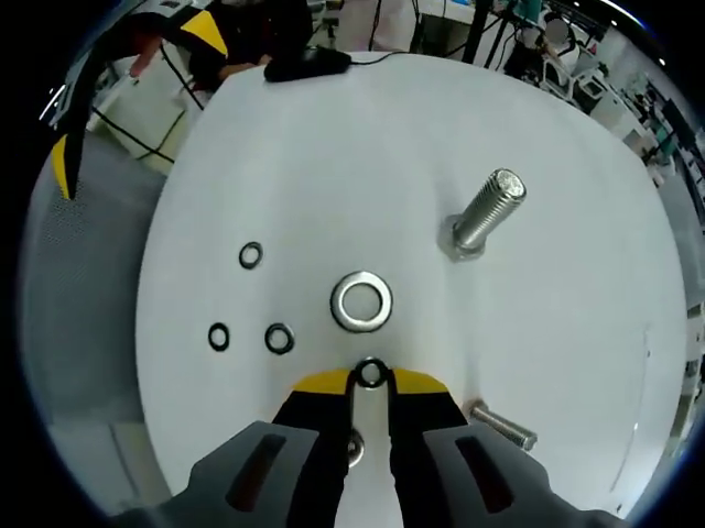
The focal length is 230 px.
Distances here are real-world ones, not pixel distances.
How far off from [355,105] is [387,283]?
17.4 cm

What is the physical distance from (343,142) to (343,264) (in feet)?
0.338

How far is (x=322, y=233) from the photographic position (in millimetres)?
144

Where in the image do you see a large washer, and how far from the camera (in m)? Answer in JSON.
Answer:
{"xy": [362, 301], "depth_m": 0.131}

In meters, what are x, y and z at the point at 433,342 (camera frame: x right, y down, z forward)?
(0.042, 0.042, 0.124)

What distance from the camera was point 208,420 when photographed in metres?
0.108

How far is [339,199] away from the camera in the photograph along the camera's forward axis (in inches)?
5.94

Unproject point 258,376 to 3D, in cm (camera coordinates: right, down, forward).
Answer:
(-6.0, 6.3, 11.8)

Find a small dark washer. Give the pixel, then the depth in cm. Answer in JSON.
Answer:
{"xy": [371, 373], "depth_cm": 11.9}

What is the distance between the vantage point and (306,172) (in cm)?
15.9

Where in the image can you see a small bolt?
[503,426]

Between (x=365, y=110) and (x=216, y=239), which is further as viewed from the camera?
(x=365, y=110)

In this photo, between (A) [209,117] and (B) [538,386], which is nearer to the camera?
(B) [538,386]

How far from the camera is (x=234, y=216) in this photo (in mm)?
149

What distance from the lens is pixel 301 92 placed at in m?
0.194

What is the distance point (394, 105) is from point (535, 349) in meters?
0.239

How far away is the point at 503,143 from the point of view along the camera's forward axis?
17.3 cm

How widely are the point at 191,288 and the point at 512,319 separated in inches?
8.64

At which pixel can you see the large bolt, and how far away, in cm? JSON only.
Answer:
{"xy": [485, 215], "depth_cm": 9.8}

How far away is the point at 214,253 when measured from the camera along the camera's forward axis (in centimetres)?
14.1

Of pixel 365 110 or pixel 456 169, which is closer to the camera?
pixel 456 169
